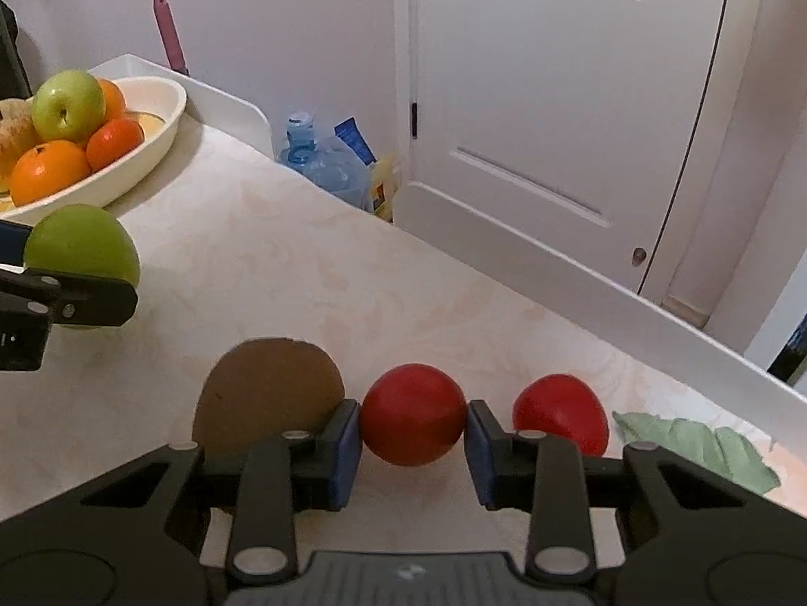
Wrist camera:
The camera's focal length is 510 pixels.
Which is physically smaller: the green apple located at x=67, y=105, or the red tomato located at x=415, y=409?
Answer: The red tomato
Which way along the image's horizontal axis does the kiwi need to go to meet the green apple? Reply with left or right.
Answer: Left
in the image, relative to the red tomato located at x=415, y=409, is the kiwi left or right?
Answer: Left
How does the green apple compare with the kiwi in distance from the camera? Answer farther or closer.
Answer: Farther
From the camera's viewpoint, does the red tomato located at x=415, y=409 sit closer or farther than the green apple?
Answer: Closer
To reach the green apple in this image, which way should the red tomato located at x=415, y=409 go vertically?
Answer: Up
